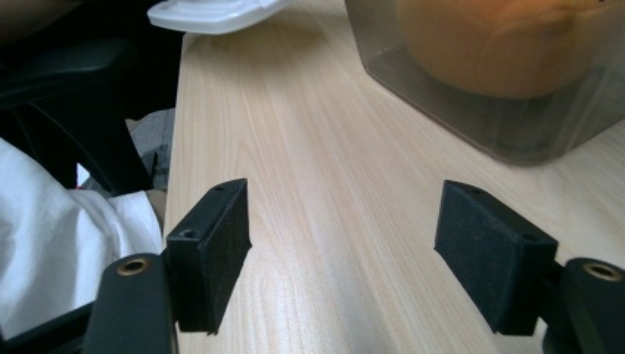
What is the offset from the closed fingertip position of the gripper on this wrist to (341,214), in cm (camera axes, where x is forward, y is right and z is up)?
(9.4, 1.0, -1.8)

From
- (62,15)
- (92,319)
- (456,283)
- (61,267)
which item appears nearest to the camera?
(92,319)

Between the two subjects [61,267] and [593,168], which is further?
[61,267]

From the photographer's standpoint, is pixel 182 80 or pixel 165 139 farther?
pixel 165 139

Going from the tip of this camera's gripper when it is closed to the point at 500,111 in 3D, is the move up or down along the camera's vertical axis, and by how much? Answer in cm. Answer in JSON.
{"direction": "up", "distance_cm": 4.4}

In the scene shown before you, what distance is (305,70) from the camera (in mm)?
345

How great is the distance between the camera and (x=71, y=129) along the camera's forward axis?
45.0 cm

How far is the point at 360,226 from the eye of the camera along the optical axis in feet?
0.644

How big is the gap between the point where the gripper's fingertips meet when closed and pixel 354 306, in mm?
81

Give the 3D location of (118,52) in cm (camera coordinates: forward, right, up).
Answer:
(38.9, -23.7, 15.2)

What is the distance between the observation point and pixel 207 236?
68mm

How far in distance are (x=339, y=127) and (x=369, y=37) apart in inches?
3.06

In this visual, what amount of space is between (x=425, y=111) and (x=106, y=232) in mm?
319

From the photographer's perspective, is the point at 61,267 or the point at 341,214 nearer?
the point at 341,214

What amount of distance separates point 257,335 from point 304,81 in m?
0.243

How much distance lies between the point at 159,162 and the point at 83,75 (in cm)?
118.9

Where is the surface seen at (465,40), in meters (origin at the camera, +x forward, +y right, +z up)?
(0.171, 0.082, 0.073)

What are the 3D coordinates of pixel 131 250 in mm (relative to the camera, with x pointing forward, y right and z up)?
(312, -176, -72)

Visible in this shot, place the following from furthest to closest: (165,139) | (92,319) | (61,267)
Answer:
1. (165,139)
2. (61,267)
3. (92,319)

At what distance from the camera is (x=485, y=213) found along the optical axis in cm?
7.8

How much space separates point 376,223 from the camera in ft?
0.639

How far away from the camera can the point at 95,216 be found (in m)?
0.333

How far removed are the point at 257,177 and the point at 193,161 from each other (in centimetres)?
7.3

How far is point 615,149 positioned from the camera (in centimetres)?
18.8

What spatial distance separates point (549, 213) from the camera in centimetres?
17.2

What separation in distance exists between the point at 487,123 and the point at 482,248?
5.53 inches

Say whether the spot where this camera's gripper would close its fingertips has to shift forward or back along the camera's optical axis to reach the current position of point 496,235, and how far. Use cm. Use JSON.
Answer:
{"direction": "back", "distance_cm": 3.9}
